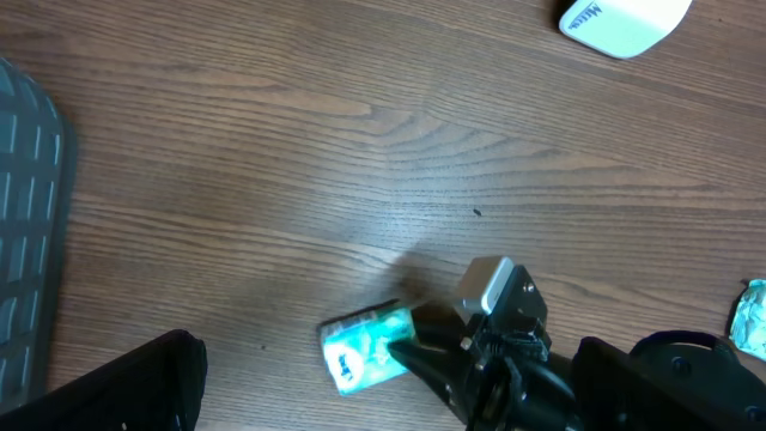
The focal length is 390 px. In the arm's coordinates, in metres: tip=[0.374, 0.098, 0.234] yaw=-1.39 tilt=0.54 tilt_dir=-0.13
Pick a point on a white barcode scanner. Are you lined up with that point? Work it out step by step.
White barcode scanner: at (618, 25)
Spot straight below the gripper: (331, 270)
Offset right in the image ≈ 0.247 m
Offset up in the image ≈ 0.219 m
Image right, in the arm's axes = (cos(yaw), sin(yaw)) = (cos(-1.39), sin(-1.39)) = (0.180, -0.984)
Image up, in the arm's axes = (-sin(yaw), cos(yaw)) = (0.984, 0.180)
Move = offset right × image right + offset up × image up = 0.247 × (0.180, -0.984) + 0.219 × (0.984, 0.180) = (0.260, -0.204) m
Target = tip + move = (0.374, 0.098) + (0.260, -0.204) = (0.634, -0.106) m
Distance to move = √(0.260² + (-0.204)²) = 0.330 m
Lined up (within 0.02 m)? 0.330 ≥ 0.02, so no
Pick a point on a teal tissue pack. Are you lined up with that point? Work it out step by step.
Teal tissue pack: at (354, 337)
Spot straight below the gripper: (331, 270)
Offset right in the image ≈ 0.017 m
Offset up in the image ≈ -0.050 m
Image right, in the arm's axes = (cos(yaw), sin(yaw)) = (cos(-1.39), sin(-1.39)) = (0.180, -0.984)
Image up, in the arm's axes = (-sin(yaw), cos(yaw)) = (0.984, 0.180)
Move = offset right × image right + offset up × image up = 0.017 × (0.180, -0.984) + (-0.050) × (0.984, 0.180) = (-0.046, -0.026) m
Target = tip + move = (0.374, 0.098) + (-0.046, -0.026) = (0.328, 0.072) m
Distance to move = √((-0.046)² + (-0.026)²) = 0.053 m
Lined up (within 0.02 m)? 0.053 ≥ 0.02, so no
